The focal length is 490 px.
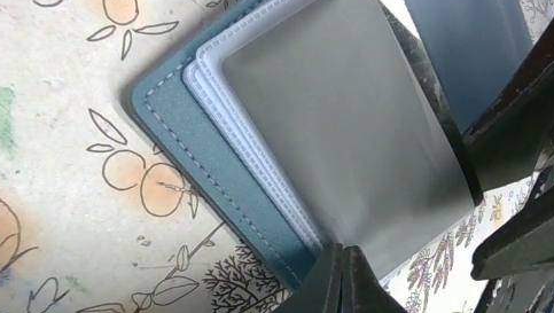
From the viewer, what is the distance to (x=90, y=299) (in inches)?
4.24

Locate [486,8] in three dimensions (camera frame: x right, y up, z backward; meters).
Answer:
(0.083, 0.059, -0.189)

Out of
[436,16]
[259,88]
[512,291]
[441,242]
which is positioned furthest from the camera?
[512,291]

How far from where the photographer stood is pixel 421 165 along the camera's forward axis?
14.8cm

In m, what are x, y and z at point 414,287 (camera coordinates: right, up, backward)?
(0.054, -0.051, -0.185)

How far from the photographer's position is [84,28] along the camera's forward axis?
4.43 inches

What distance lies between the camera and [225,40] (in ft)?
0.403

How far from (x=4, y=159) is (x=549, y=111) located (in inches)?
6.02

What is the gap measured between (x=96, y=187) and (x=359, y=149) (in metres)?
0.069

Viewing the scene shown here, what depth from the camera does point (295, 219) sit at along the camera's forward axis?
13.7cm

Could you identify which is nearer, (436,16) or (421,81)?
(421,81)

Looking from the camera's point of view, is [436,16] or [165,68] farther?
[436,16]

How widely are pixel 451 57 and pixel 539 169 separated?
55 millimetres

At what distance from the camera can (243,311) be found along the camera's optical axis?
0.132 metres

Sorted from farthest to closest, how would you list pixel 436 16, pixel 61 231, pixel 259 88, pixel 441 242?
pixel 441 242 → pixel 436 16 → pixel 259 88 → pixel 61 231

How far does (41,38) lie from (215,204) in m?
0.050

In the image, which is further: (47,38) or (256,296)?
(256,296)

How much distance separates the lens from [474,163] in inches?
6.15

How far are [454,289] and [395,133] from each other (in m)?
0.101

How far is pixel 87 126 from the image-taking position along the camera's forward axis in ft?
0.364

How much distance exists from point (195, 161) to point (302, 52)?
3.9 cm

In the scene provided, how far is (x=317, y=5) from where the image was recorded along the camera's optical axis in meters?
0.129

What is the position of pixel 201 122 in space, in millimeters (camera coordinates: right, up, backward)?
(-17, 8, -122)
